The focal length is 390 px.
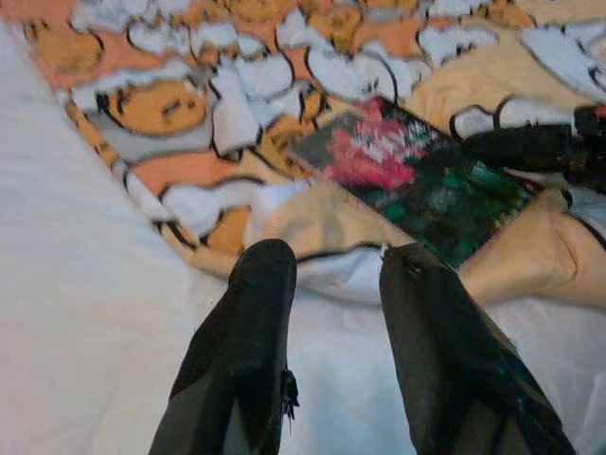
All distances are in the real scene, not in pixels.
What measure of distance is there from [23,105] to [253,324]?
0.520 m

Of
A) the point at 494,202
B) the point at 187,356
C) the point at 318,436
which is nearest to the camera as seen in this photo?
the point at 187,356

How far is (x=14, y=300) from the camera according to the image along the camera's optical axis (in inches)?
11.30

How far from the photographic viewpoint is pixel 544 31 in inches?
20.47

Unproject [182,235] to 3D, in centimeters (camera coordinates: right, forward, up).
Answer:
(-10.4, 32.1, -0.5)

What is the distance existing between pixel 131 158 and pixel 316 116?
19.7cm

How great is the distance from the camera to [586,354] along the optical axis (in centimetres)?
29.6

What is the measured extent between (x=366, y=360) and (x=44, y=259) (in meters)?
0.268

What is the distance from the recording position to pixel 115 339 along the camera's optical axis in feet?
0.881

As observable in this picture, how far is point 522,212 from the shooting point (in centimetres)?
29.4

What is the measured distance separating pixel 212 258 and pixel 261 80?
0.873 ft

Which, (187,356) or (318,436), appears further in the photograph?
(318,436)

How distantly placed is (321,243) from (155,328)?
0.438ft

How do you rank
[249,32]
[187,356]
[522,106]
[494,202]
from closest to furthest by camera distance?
1. [187,356]
2. [494,202]
3. [522,106]
4. [249,32]

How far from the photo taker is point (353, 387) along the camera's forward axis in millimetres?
254

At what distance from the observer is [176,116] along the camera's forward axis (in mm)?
416

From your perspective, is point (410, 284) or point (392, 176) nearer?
point (410, 284)

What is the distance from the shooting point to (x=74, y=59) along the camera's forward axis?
1.629 feet

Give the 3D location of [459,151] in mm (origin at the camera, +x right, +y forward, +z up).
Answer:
(138, 348, 71)

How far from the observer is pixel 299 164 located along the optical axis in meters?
0.363

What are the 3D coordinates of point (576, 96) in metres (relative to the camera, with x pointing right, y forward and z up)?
(0.314, 0.446, 0.155)

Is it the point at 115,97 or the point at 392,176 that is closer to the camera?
the point at 392,176

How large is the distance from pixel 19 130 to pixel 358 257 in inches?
15.80
